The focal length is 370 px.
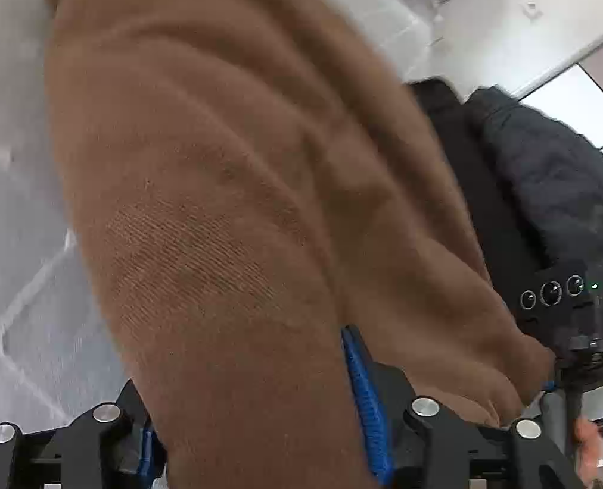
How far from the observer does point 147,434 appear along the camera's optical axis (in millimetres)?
70

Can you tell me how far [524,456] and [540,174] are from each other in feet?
1.238

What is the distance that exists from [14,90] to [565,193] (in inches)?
20.11

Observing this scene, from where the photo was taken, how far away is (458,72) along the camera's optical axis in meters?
1.607

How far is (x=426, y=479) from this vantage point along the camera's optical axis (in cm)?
5.7

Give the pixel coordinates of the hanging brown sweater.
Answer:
[239, 190]

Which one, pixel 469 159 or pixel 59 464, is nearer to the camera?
pixel 59 464

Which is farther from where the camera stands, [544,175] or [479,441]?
[544,175]

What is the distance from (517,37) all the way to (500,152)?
1.599 meters

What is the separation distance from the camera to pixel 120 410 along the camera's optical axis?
0.071 m

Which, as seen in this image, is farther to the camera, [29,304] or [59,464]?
[29,304]

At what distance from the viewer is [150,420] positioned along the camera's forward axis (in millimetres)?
75

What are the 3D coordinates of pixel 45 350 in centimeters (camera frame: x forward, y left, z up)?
(14.7, 12.8, -5.4)

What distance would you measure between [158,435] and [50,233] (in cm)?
15.1

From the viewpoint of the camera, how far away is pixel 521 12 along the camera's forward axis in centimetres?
126.0

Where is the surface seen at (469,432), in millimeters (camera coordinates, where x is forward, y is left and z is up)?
(70, -40, -43)

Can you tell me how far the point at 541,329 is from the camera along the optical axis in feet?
0.870

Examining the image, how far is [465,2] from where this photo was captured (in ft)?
4.294
